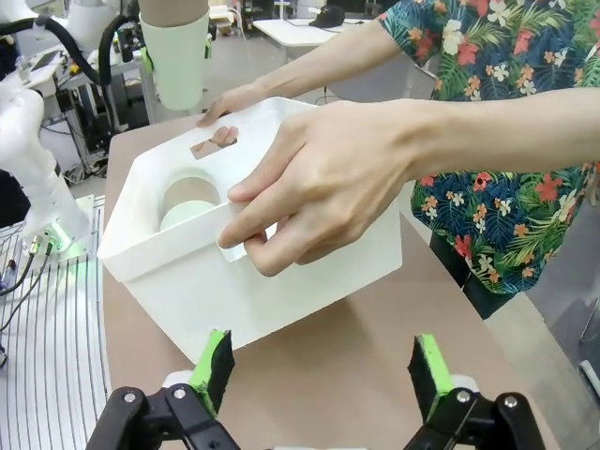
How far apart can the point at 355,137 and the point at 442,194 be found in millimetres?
499

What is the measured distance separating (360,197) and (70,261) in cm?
83.2

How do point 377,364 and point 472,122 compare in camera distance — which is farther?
point 377,364

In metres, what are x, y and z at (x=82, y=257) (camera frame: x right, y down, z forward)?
(-0.561, 0.056, 0.744)

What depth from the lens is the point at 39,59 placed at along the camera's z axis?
6.270ft

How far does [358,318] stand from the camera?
20.23 inches

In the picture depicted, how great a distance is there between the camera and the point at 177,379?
101mm

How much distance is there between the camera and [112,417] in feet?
0.25

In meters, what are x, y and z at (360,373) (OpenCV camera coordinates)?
(0.088, 0.199, 0.452)

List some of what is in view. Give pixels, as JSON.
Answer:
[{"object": "basket", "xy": [188, 292]}]

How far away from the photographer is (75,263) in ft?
2.39

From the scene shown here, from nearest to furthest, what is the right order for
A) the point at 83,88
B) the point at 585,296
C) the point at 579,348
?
the point at 579,348 → the point at 585,296 → the point at 83,88

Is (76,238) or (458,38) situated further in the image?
(76,238)

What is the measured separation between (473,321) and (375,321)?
178 millimetres

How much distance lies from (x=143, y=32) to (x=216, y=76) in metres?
3.43

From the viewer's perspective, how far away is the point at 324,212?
19.6 centimetres

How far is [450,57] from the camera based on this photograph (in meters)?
0.48

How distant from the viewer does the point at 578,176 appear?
38.2 cm
